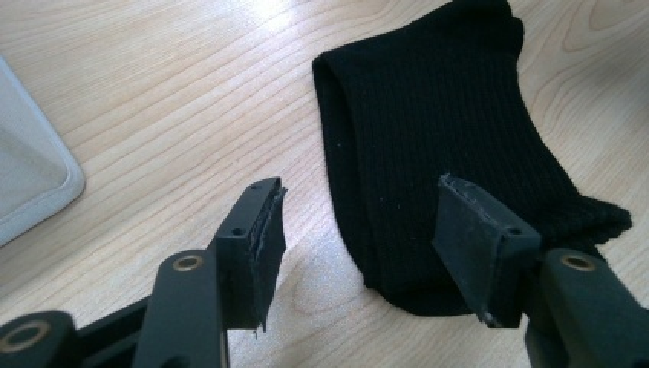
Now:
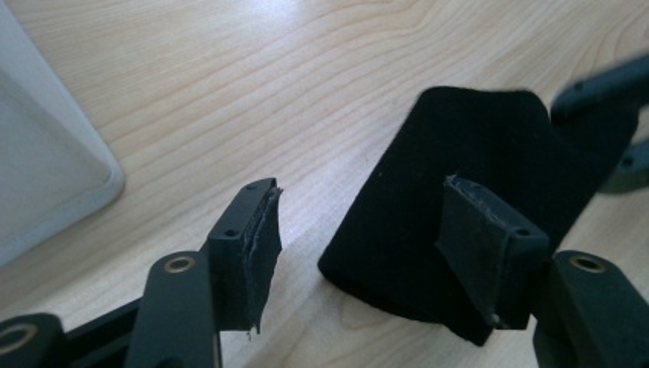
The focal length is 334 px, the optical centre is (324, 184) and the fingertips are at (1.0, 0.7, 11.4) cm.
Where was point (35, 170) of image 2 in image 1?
out of view
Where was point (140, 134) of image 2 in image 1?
[102, 138]
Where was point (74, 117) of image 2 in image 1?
[36, 125]
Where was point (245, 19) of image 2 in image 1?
[208, 21]
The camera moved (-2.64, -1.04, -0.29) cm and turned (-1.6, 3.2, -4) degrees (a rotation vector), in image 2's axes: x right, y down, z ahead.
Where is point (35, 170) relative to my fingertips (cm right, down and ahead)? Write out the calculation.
Match in image 1: out of view, so can't triangulate
Depth ≈ 10.3 cm
Right of the camera = (x - centre x) * depth / focal length = (35 - 324) * 10.3 / 334 = -8.9 cm
Down from the camera = (y - centre y) * depth / focal length = (170 - 184) * 10.3 / 334 = -0.4 cm
Offset = (right, down, depth) - fingertips = (-8.9, -0.4, 10.3) - (1.0, 0.7, 11.4) = (-9.9, -1.1, -1.1) cm
Would the fingertips close on that exact spot? no
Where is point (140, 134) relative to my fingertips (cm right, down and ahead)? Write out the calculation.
Match in image 1: (102, 138)
Lens distortion: small
With the camera's turn undone = (102, 138) rotated by (1.6, -3.2, 4) degrees = (77, 110)
Disparity in x = 77 - 140 = -63 px
Pixels from centre = 77 - 324 = -247 px
Depth = (focal length * move right - pixels from centre * move ahead) / disparity = (334 * (-2.64) - (-247) * (-0.29)) / (-63) = (-881.76 - 71.63) / (-63) = -953.39 / (-63) = 15.1 cm
Right of the camera = (x - centre x) * depth / focal length = (140 - 324) * 15.1 / 334 = -8.3 cm
Down from the camera = (y - centre y) * depth / focal length = (134 - 184) * 15.1 / 334 = -2.3 cm
Offset = (right, down, depth) - fingertips = (-8.3, -2.3, 15.1) - (1.0, 0.7, 11.4) = (-9.3, -3.0, 3.7) cm
Would the fingertips close on that exact spot? no
